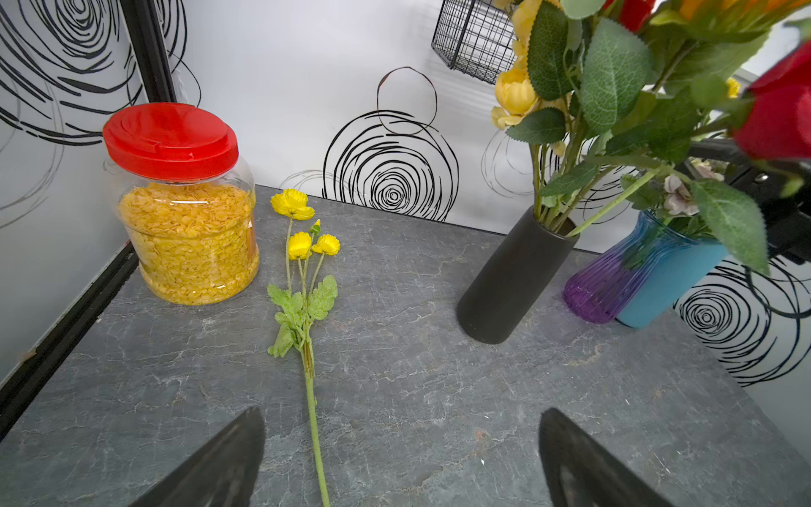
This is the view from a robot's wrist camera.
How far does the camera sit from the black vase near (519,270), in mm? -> ~381 mm
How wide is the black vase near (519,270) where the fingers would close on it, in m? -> ~0.083 m
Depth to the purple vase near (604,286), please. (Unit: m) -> ~0.548 m
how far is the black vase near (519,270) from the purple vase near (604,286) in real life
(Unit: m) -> ~0.289 m
